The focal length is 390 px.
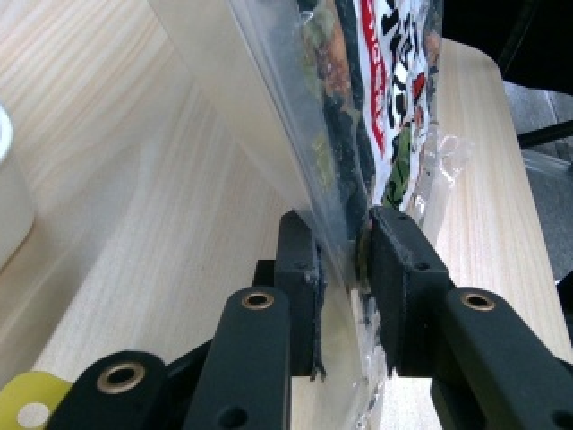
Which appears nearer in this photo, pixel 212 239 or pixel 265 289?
pixel 265 289

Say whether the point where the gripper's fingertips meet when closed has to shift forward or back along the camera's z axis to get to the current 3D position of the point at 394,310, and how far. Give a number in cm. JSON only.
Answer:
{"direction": "back", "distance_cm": 3.5}

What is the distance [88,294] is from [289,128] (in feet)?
0.41

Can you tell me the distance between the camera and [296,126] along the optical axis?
3.07 inches

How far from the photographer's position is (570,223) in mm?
1163

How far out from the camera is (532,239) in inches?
8.62

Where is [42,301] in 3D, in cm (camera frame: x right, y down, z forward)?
(-9.4, 3.3, 15.4)

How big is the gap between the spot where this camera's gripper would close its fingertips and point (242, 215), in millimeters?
88

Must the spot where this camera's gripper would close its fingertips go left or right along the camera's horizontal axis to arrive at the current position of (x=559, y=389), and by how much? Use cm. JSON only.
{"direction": "right", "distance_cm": 1.9}

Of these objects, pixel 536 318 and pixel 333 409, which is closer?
pixel 333 409

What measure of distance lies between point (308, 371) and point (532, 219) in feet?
0.69

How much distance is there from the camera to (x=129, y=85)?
0.751 ft

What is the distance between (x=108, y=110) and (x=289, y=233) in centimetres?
16.9

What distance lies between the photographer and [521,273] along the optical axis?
8.01 inches

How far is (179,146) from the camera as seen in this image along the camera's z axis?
0.689 feet

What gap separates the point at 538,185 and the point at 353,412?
136.0cm

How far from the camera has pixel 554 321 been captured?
190mm

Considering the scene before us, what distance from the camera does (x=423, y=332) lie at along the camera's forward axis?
0.07m

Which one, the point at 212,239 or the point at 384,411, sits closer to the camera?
the point at 384,411

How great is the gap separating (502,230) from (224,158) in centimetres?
16.3

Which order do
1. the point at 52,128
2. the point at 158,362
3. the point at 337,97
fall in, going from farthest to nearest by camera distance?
1. the point at 52,128
2. the point at 337,97
3. the point at 158,362

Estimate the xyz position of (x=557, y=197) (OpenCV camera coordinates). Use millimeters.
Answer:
(888, -56, 1213)

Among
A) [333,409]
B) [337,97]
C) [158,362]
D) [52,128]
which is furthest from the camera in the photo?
[52,128]

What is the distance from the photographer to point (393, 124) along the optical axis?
0.417 feet

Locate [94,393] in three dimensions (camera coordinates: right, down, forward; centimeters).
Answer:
(-2.7, 2.5, 5.5)

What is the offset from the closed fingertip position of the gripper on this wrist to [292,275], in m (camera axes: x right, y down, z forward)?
(-0.015, 0.004, -0.036)

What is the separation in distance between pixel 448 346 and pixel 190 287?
123 mm
